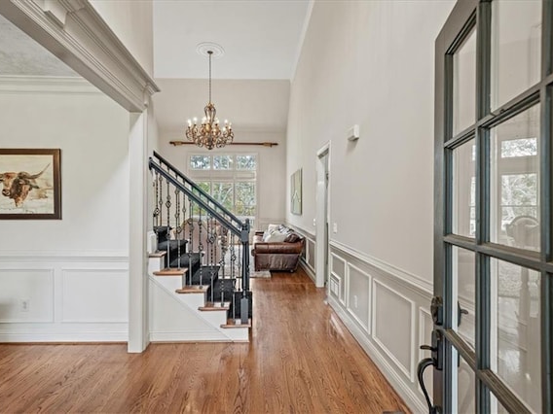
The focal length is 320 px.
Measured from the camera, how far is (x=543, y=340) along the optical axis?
597mm

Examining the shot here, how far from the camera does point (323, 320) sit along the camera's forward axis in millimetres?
3873

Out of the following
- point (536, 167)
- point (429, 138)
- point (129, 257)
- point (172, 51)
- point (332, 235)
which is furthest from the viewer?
point (172, 51)

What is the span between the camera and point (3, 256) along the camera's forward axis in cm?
310

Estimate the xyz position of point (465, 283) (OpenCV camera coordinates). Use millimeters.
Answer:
(559, 226, 969)

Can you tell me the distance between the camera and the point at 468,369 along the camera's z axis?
92cm

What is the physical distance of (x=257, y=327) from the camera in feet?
11.7

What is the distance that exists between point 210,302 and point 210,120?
15.3 feet

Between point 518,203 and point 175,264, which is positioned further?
point 175,264

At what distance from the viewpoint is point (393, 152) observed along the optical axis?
2422 millimetres

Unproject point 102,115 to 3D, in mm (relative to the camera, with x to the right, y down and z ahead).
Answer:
(-1743, -922, 3157)

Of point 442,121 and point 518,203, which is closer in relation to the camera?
point 518,203

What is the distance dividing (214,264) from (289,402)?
1692mm

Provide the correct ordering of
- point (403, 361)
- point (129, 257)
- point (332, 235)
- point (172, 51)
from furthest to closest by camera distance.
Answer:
1. point (172, 51)
2. point (332, 235)
3. point (129, 257)
4. point (403, 361)

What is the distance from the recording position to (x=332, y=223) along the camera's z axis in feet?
14.1

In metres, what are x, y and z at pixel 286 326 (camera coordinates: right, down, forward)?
(0.11, 1.35, 3.65)

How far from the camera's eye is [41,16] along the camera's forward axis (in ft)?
5.02

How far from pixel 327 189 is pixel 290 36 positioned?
3.54m

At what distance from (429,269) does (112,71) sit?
8.47 ft

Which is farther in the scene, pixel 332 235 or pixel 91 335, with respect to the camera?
pixel 332 235

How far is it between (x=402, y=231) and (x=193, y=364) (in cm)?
204

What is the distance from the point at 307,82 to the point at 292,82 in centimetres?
235

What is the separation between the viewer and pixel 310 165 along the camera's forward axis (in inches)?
236
